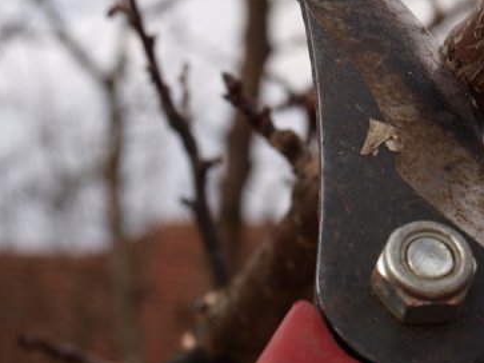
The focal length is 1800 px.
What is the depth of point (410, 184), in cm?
23.8
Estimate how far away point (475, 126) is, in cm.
24.3
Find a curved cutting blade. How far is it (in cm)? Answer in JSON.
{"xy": [394, 95], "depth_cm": 24.1}
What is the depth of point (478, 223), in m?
0.24
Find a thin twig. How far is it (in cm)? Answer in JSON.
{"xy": [158, 75], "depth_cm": 31.9}
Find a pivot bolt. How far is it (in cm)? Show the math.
Location: (424, 272)
Edge pixels: (404, 323), (443, 226)
Apparent size = sqrt((443 - 404)^2 + (323 - 226)^2) = 105 px
Real size: about 1.3 cm
Distance from the camera = focal length * real size / apparent size = 1800 * 1.3 / 105 = 22.3 cm
